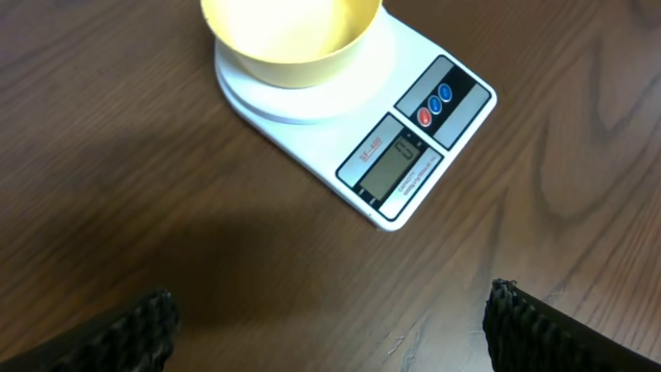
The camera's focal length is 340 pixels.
how about pixel (152, 176), is it farther than 130 millimeters from the camera
Answer: Yep.
Which one is farther, camera-wise: pixel (308, 293) or pixel (647, 114)? Reply in plain English.
Answer: My answer is pixel (647, 114).
Say the depth of the scale at pixel (342, 114). Report lengths in mm. No need to be exact. Reply in plain English.
Answer: Roughly 252 millimeters.
Measure pixel (563, 39) to the scale at pixel (342, 114), straight line. Report lengths in mm. No need to be exact. Reply in plain English.
Answer: approx 236 millimeters
